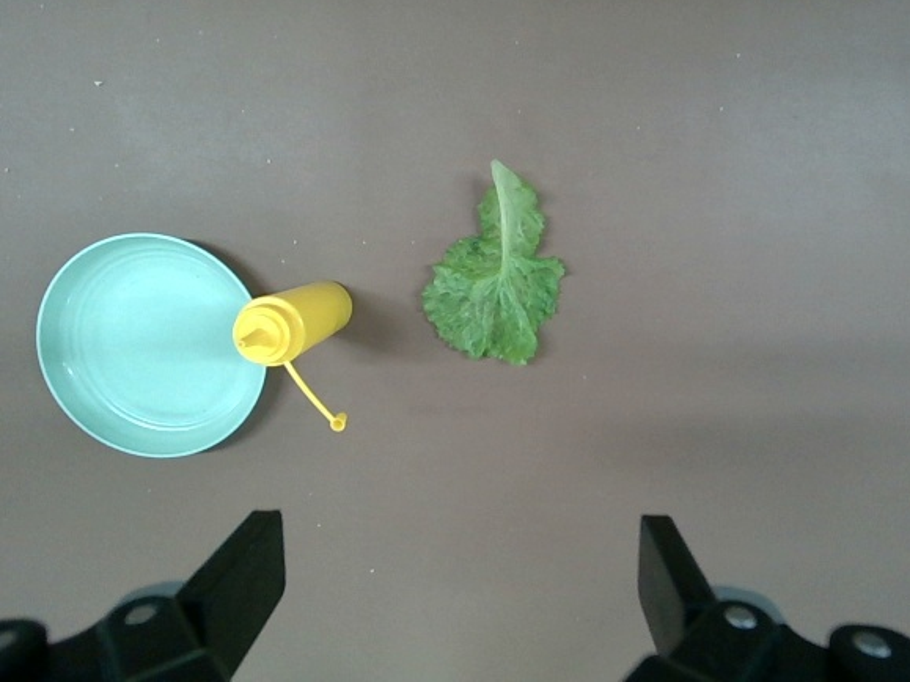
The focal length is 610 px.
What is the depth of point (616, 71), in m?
0.513
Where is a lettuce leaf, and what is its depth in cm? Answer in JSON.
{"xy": [502, 282], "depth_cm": 52.2}
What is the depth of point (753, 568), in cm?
57.8
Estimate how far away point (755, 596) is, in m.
0.581
